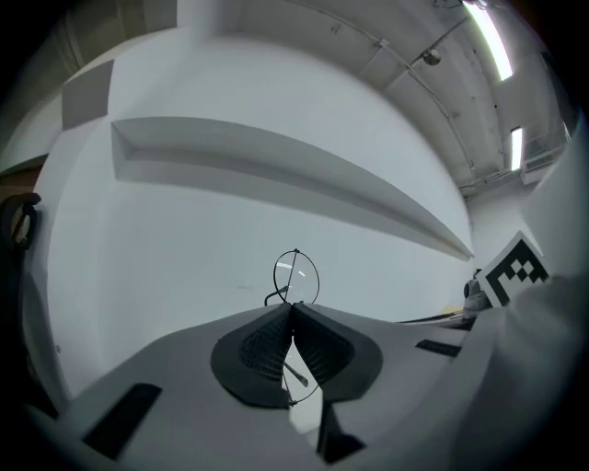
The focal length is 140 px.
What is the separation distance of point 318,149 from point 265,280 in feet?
1.296

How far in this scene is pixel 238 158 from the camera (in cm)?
38.9

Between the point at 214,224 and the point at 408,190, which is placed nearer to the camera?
the point at 214,224

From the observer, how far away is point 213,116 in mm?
251

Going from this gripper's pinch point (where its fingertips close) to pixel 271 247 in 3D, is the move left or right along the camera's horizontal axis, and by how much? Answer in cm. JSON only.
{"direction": "left", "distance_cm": 6.4}

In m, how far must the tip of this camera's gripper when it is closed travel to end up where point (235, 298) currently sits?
0.300

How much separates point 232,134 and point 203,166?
130 mm

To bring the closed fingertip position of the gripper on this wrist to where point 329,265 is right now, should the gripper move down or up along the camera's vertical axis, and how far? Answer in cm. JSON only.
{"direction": "down", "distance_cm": 4.3}

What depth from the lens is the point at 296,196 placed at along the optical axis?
439 millimetres

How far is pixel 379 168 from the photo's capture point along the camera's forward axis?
42.4 cm

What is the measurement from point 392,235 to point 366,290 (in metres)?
0.312

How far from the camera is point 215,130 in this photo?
0.285m

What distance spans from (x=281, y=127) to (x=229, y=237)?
0.325 meters

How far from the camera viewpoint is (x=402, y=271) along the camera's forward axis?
0.591 metres

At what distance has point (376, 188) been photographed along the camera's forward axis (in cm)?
47.0

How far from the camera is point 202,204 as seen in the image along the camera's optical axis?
34.0 cm

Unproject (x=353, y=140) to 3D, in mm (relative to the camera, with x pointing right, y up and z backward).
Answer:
(217, 337, -405)

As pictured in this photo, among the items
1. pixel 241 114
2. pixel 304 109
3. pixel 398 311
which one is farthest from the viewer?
pixel 398 311

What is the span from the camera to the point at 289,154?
1.213 ft

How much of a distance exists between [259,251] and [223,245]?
10.1 centimetres

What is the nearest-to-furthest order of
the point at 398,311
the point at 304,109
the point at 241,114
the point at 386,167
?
the point at 241,114 < the point at 304,109 < the point at 386,167 < the point at 398,311

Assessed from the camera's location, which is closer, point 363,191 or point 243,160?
point 243,160

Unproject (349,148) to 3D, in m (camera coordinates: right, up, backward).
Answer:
(0.185, 0.283, -0.383)

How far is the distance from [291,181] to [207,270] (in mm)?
367

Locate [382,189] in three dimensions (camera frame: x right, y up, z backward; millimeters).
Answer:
(354, 186, -470)

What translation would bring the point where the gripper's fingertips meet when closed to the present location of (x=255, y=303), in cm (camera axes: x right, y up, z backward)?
(-10.7, -13.0, -24.2)

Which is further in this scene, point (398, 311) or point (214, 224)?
point (398, 311)
